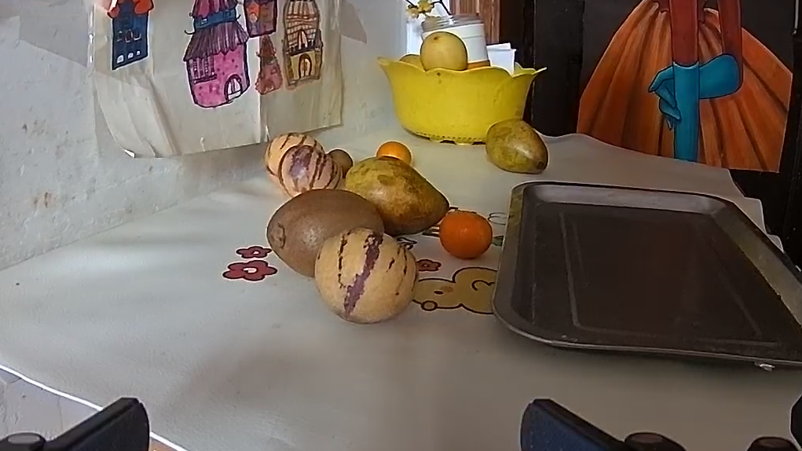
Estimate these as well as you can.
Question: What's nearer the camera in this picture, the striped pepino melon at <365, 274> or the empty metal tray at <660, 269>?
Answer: The striped pepino melon.

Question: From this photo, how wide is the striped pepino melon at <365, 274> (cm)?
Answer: 4.6 cm.

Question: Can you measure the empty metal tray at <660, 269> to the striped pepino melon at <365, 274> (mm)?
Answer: 215 mm.

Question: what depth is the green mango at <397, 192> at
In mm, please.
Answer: 370 mm.

